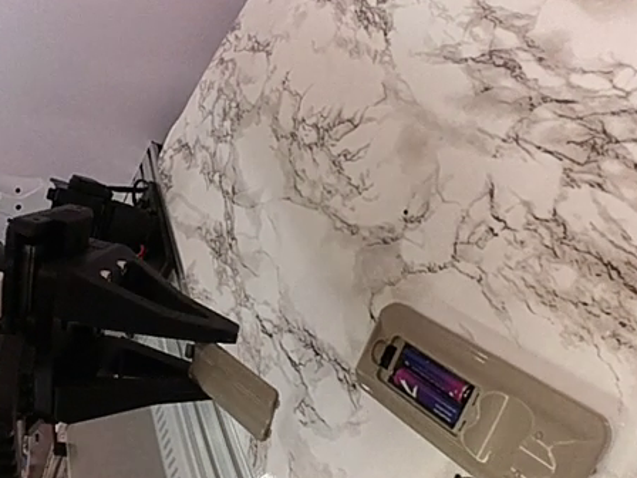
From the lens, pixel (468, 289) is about 23.0 cm away.
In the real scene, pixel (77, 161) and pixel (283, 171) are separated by 48.3 cm, point to point.
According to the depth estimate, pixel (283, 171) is 39.7 cm from the camera.
